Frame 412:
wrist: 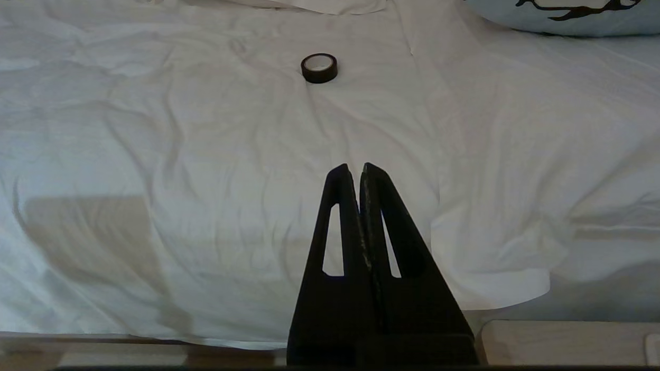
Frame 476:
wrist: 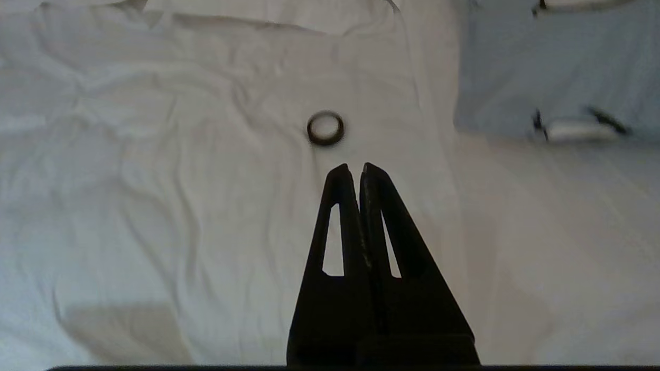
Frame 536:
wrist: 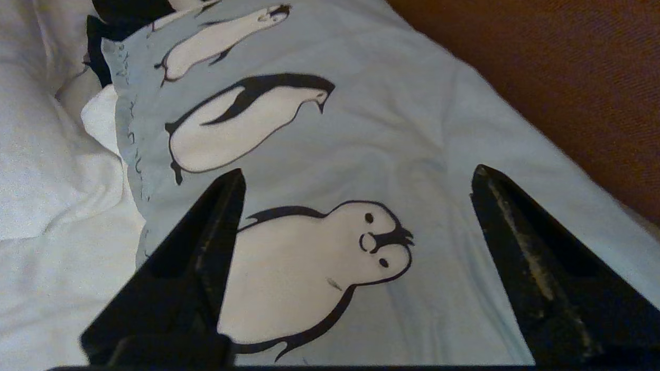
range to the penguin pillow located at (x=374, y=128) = 0.22 meters
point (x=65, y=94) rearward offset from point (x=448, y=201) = 0.39 meters
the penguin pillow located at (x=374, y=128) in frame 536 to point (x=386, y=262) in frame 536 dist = 0.09 meters
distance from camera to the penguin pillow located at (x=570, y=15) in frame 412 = 0.33 meters
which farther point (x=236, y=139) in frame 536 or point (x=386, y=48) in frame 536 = point (x=386, y=48) in frame 536
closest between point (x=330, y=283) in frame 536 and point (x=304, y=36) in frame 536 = point (x=330, y=283) in frame 536
